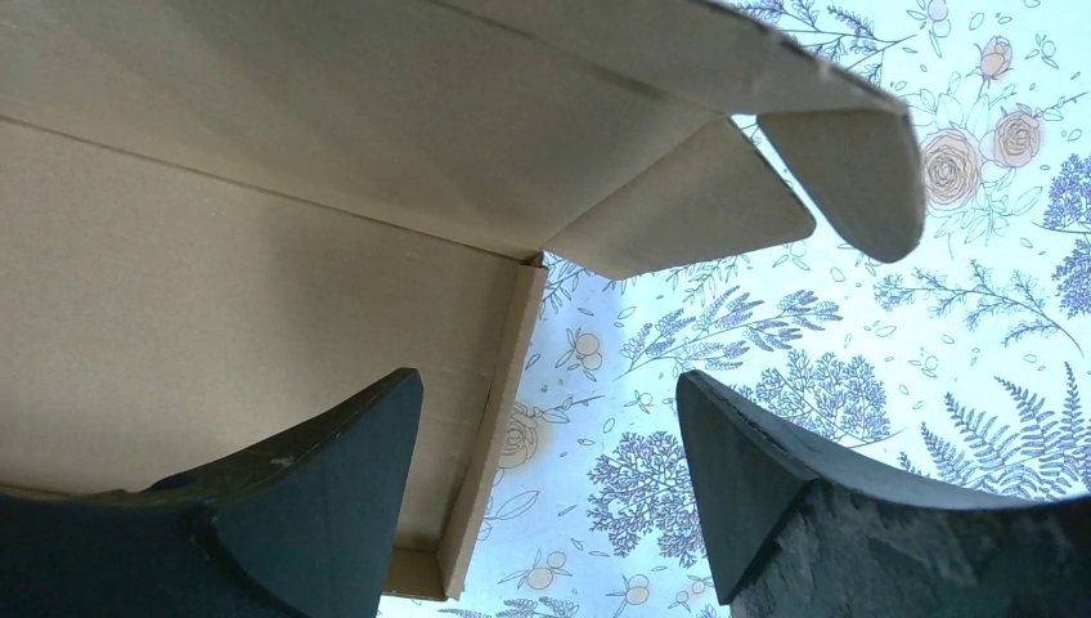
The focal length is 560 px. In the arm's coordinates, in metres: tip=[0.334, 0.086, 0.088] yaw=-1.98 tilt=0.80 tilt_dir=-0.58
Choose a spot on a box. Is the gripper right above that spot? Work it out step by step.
Box: pixel (301, 173)
Spot straight below the gripper: (520, 348)
Offset right in the image ≈ -0.073 m
Offset up in the image ≈ 0.062 m
Image right, in the arm's axes = (cos(yaw), sin(yaw)) = (cos(-1.98), sin(-1.98)) = (-0.398, -0.917)
Image up, in the arm's axes = (-sin(yaw), cos(yaw)) = (0.917, -0.398)
Move = offset right * image right + offset up * image up = -0.073 * (-0.398, -0.917) + 0.062 * (0.917, -0.398) = (0.086, 0.042) m
New position = tip + move = (0.334, 0.086) + (0.086, 0.042) = (0.420, 0.128) m
Distance to move = sqrt(0.086^2 + 0.042^2) = 0.096 m
Lined up (within 0.02 m)? 0.096 >= 0.02, so no
